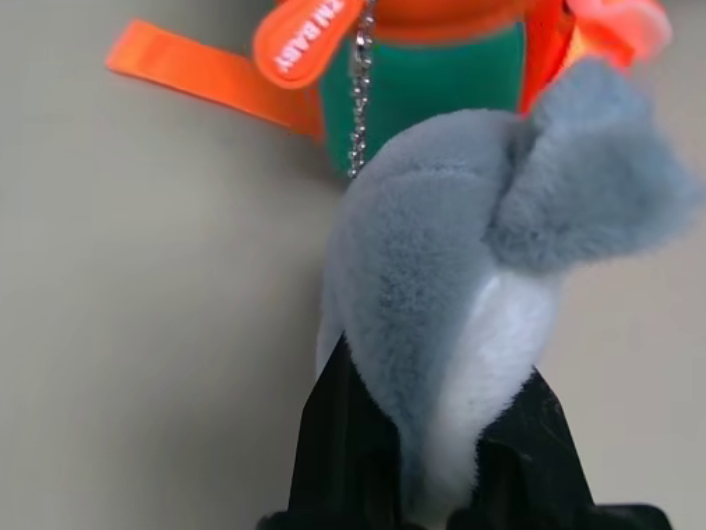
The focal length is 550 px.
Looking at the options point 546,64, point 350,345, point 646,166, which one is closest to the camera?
point 646,166

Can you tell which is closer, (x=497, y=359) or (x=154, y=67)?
(x=497, y=359)

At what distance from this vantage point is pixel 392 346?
0.284ft

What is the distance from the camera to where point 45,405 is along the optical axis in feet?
0.588

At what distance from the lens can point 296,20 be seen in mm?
125

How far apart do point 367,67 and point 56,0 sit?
18.4cm

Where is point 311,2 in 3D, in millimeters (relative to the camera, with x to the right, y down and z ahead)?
(-9, -58, 125)

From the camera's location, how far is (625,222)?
2.66 inches

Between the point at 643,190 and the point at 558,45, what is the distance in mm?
87

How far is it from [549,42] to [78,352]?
0.171m

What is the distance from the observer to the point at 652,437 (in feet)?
0.576

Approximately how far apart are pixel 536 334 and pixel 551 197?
0.022m

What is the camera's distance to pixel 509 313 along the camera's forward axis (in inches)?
3.14

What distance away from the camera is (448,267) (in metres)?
0.082

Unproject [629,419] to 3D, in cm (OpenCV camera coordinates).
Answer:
(9.3, 5.2, 17.8)

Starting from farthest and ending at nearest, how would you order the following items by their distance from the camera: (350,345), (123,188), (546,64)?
(123,188) > (546,64) > (350,345)

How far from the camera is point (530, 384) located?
0.291ft

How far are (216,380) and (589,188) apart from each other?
144 mm

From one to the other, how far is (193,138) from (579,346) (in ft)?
0.538

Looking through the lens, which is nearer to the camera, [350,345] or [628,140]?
[628,140]

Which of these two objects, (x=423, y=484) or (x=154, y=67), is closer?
(x=423, y=484)

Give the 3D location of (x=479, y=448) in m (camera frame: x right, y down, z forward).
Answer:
(0.020, 0.028, 0.083)

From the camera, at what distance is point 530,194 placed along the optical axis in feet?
0.247
